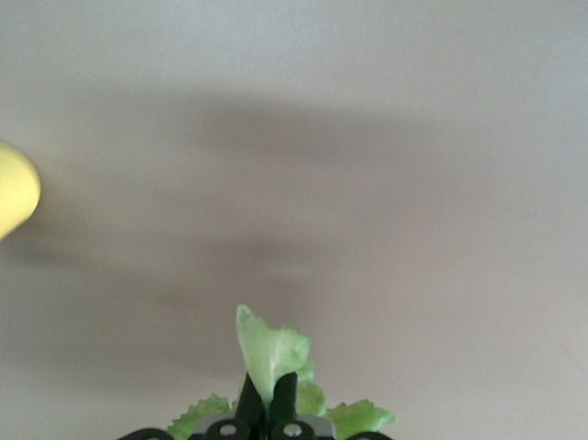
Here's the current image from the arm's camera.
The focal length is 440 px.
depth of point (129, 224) Approx. 34.5 cm
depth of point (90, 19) Approx. 29.1 cm
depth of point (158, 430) Approx. 11.4 cm
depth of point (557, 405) Approx. 46.4 cm
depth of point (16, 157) Approx. 31.6 cm
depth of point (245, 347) Approx. 13.9 cm
